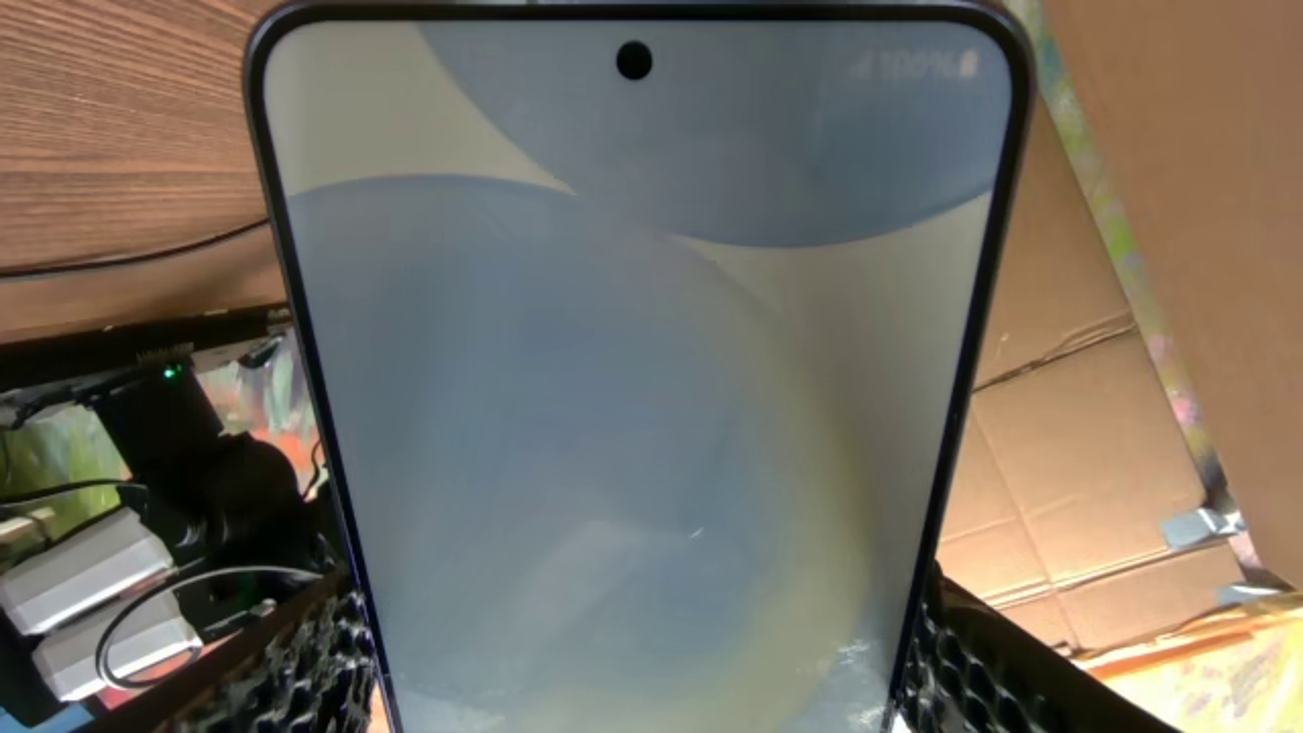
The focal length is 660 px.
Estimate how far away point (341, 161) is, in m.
0.07
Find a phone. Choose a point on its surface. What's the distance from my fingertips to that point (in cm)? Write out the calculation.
Where the fingertips would meet: pixel (646, 602), depth ≈ 9.5 cm
Phone: pixel (640, 212), depth ≈ 6.6 cm
Forward = object depth − fingertip depth = 6.6 − 9.5 = -2.9 cm
Right of the fingertips ≈ 0.0 cm
Down from the fingertips ≈ -4.9 cm
Straight-line distance = √(forward² + right² + down²) = √((-2.9)² + 0.0² + (-4.9)²) = 5.7 cm
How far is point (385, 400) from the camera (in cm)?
7.4
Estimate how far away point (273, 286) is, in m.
0.52
